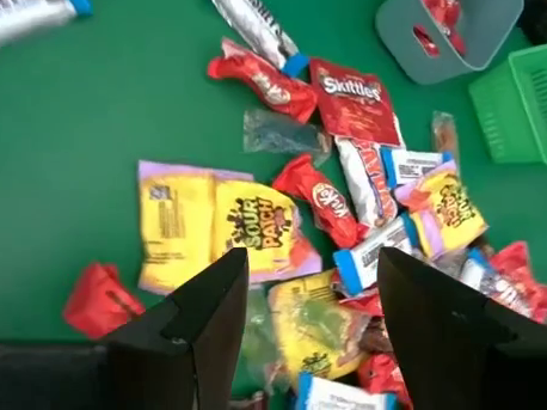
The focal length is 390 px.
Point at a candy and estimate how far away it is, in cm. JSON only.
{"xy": [288, 95], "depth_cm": 27.7}
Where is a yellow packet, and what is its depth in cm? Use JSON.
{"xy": [309, 354], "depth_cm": 26.8}
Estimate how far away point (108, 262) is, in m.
0.23
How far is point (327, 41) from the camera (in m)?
0.33
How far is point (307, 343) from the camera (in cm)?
26.8
